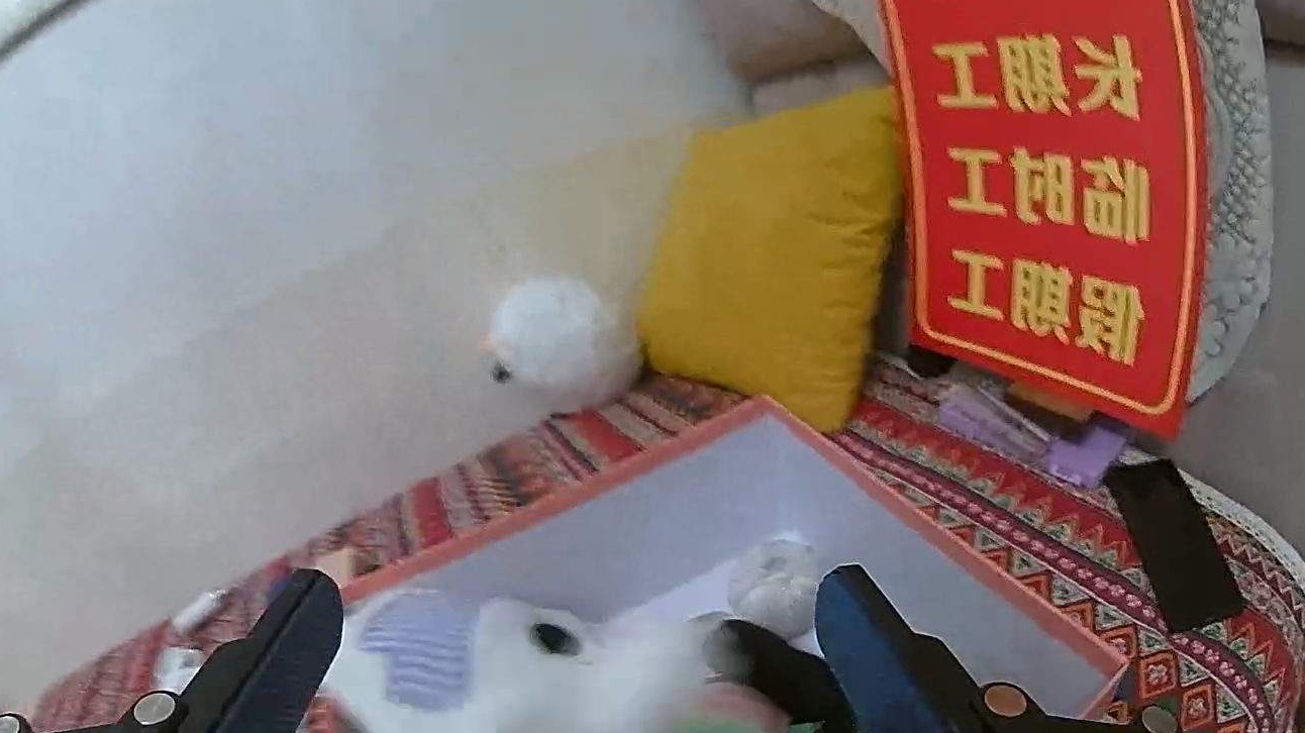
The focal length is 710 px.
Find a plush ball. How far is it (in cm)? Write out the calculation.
Location: (556, 339)
Opposite edges: (499, 304), (631, 385)
Span in the image = sqrt((631 - 499)^2 + (385 - 304)^2) = 155 px
Real span: about 18.4 cm
Depth = focal length * real span / span in the image = 710 * 18.4 / 155 = 84.3 cm
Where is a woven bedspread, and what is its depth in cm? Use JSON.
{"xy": [937, 466], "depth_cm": 54.5}
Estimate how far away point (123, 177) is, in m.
0.64
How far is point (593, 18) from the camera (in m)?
0.80
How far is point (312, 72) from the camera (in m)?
0.69
